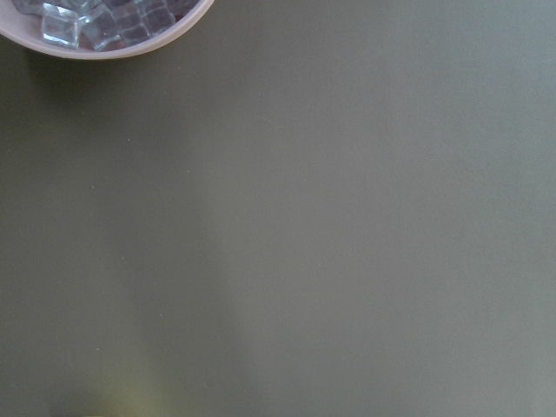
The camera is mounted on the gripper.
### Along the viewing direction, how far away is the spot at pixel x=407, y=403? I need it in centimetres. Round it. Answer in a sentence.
From where the picture was taken, the spot at pixel x=407, y=403 is about 40 cm away.

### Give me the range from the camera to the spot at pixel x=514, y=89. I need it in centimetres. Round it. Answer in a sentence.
The distance between the lens and the spot at pixel x=514, y=89 is 35 cm.

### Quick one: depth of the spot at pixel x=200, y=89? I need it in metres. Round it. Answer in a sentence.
The spot at pixel x=200, y=89 lies at roughly 0.34 m from the camera.

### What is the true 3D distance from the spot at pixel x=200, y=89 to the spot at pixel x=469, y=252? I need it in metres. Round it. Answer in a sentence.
Taking depth into account, the spot at pixel x=200, y=89 and the spot at pixel x=469, y=252 are 0.29 m apart.

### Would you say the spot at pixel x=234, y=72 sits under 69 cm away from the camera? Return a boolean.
True

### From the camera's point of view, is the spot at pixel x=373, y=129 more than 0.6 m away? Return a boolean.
False

